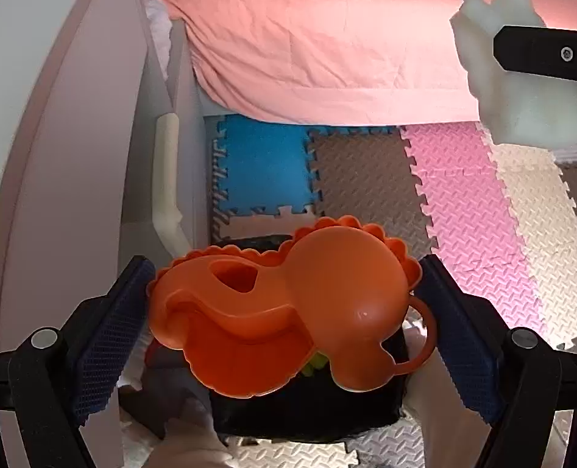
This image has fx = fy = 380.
point 360,176 depth value (centimeters)	100
point 394,118 to point 266,307 dist (centimeters)	101
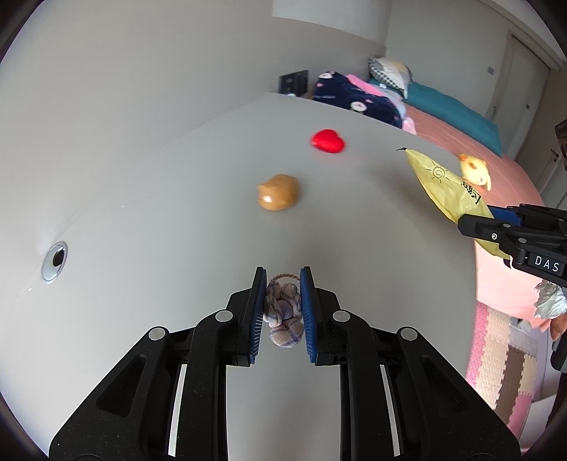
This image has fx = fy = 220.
point 420,177 depth value (centimeters)	16
point 274,366 to point 262,280 dist (centimeters)	8
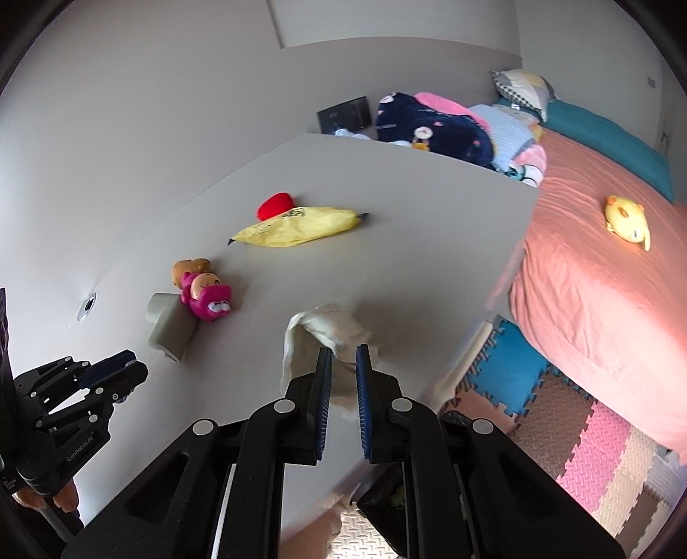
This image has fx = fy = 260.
point 225,353 depth value (centimeters)	20
point 294,262 to point 350,65 dist (centimeters)	58
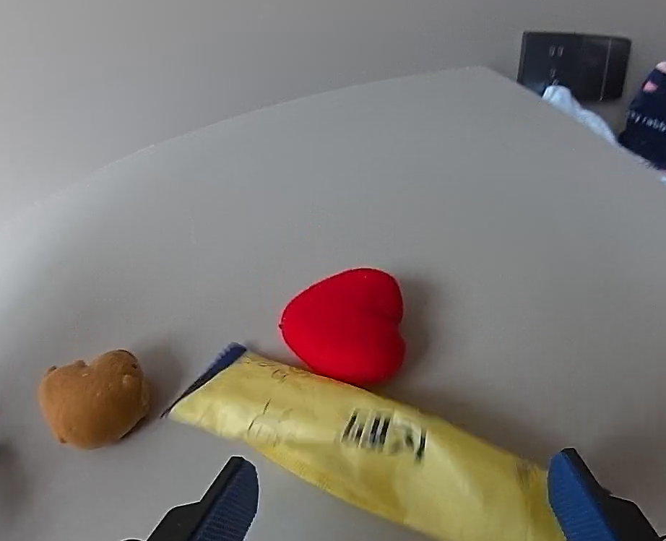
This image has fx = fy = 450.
point 419,105 depth value (centimeters)	32
point 405,232 to point 597,211 dist (centimeters)	11
